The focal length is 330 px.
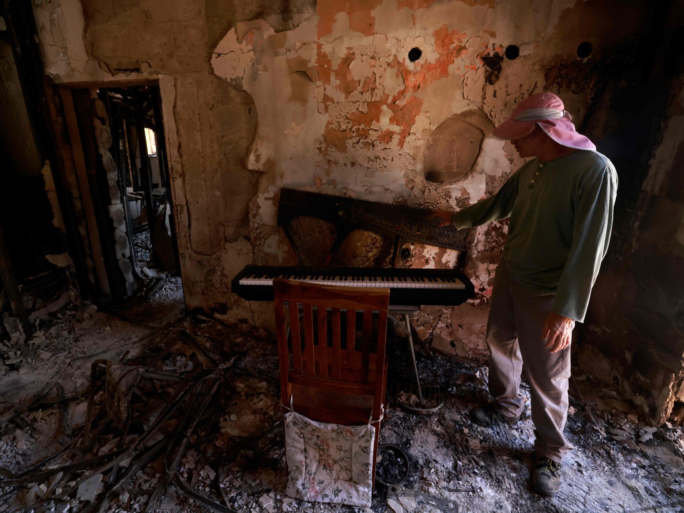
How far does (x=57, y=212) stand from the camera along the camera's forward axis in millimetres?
3525

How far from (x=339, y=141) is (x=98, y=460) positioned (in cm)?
276

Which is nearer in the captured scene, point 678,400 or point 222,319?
point 678,400

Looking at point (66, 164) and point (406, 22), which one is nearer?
point (406, 22)

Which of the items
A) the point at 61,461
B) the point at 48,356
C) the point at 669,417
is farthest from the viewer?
the point at 48,356

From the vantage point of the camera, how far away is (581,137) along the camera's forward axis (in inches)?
68.2

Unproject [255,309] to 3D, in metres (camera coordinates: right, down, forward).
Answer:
(-0.92, 0.56, 3.47)

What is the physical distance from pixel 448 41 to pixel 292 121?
133 cm

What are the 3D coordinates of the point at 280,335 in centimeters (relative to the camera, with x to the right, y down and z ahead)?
(-29, 37, 155)

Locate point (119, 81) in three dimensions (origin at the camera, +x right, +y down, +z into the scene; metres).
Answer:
(-2.06, -1.62, 3.00)

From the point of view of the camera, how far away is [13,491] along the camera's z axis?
5.88 feet

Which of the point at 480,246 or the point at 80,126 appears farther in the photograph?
the point at 80,126

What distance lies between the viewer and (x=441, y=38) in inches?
98.2

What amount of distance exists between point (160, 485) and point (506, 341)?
2312 mm

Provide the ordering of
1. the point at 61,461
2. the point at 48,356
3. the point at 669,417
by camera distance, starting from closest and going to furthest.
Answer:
1. the point at 61,461
2. the point at 669,417
3. the point at 48,356

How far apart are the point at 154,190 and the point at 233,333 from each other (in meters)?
6.15

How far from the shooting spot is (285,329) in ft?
5.00

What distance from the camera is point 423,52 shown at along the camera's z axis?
2534 mm

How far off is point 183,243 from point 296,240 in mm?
1240

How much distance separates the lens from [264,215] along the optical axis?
312 centimetres

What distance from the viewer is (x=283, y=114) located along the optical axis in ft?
9.26

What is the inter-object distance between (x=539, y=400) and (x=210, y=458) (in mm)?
1989

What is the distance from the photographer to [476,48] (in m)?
2.49
